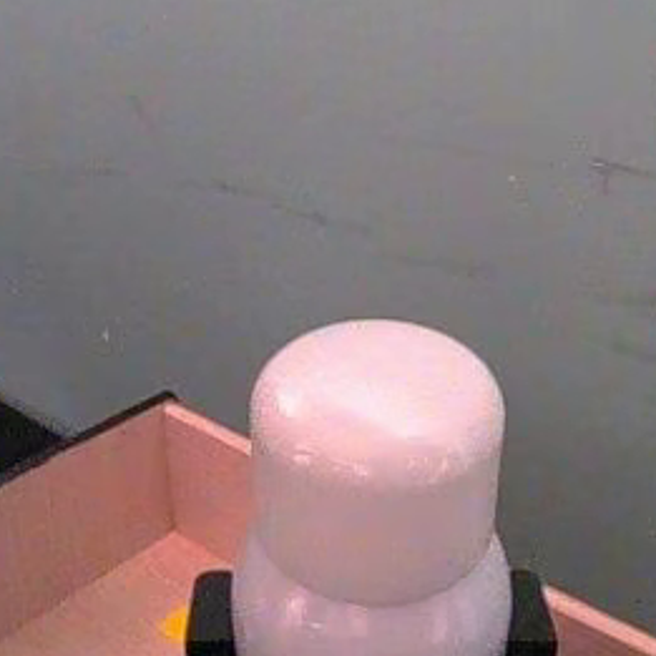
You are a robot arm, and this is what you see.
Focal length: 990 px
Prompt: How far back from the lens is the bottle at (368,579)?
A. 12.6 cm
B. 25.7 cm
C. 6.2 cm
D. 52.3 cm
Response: A

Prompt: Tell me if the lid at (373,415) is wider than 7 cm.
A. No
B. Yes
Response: A

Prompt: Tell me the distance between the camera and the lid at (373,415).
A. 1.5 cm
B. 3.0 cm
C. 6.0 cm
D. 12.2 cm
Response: D

